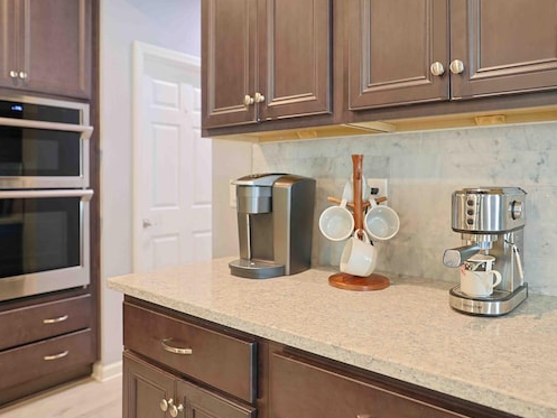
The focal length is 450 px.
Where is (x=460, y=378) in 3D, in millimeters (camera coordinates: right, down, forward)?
(307, 287, 776)

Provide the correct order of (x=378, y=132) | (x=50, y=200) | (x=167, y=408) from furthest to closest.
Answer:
(x=50, y=200) → (x=378, y=132) → (x=167, y=408)

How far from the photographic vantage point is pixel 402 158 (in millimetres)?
1555

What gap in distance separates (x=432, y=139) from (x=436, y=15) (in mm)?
436

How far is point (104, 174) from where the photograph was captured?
2.76m

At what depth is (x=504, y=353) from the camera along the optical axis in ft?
2.87

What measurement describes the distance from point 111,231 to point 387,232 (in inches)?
77.3

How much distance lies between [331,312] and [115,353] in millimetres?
2192

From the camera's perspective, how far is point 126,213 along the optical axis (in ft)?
9.51

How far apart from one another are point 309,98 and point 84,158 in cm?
176

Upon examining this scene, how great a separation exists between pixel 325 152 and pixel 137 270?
1.78 metres

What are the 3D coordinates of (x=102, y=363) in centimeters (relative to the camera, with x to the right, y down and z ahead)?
(-111, 97, 277)

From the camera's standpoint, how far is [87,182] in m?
2.67

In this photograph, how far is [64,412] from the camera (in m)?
2.37

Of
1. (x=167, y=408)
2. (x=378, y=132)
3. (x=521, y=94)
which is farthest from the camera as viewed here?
(x=378, y=132)

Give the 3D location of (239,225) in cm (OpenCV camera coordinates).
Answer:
(-15, 6, 165)

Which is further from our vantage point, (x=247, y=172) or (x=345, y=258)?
(x=247, y=172)

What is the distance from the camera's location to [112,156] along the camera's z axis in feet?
9.20

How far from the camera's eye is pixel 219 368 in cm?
116

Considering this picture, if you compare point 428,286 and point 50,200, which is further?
point 50,200

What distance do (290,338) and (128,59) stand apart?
2.46 m

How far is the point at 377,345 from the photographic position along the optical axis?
91 cm

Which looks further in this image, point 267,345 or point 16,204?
point 16,204
